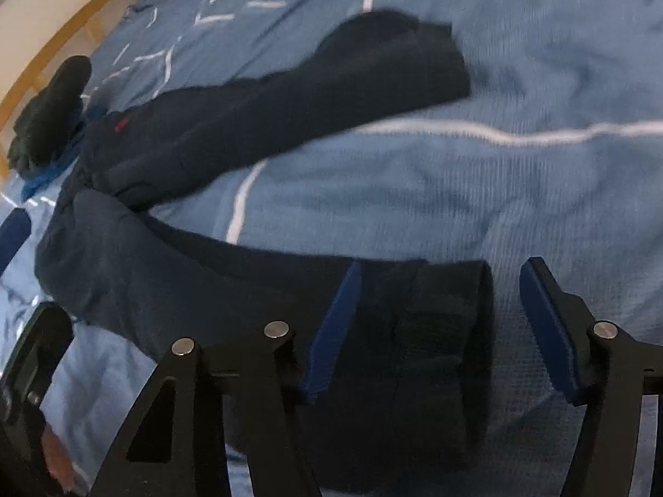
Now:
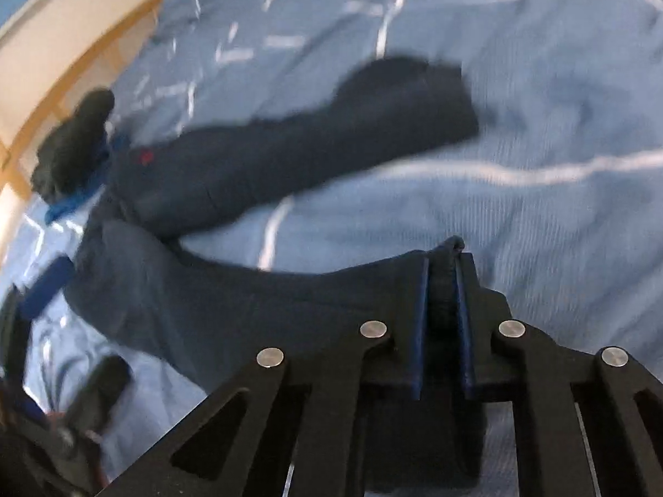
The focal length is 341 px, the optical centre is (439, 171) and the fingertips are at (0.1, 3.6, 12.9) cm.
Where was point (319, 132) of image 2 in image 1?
[299, 89]
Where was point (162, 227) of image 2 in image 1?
[132, 196]
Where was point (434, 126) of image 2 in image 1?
[423, 83]
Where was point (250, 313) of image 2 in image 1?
[214, 287]
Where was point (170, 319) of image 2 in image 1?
[135, 293]
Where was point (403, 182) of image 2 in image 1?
[387, 142]
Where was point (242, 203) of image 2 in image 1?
[215, 168]
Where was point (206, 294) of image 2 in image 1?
[172, 267]
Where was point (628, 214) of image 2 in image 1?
[633, 182]
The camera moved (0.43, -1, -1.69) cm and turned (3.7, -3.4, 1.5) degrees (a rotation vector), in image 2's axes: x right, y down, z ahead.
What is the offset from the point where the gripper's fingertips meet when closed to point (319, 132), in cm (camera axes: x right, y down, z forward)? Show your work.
Match in image 1: (299, 89)
Lens distortion: too large to triangulate
Estimated depth ≈ 21.2 cm
Right of the camera ≈ -7.8 cm
Down from the camera ≈ -2.6 cm
From the fingertips = (right, down, depth) - fingertips = (-7.8, -2.6, 21.2) - (0.1, 3.6, 12.9) = (-7.9, -6.2, 8.3) cm
Between the fingers? no
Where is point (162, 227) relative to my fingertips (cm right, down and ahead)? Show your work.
Match in image 1: (132, 196)
Lens distortion: too large to triangulate
Estimated depth ≈ 21.4 cm
Right of the camera ≈ -23.4 cm
Down from the camera ≈ 4.7 cm
From the fingertips = (right, down, depth) - fingertips = (-23.4, 4.7, 21.4) - (0.1, 3.6, 12.9) = (-23.5, 1.1, 8.5) cm
Between the fingers? no
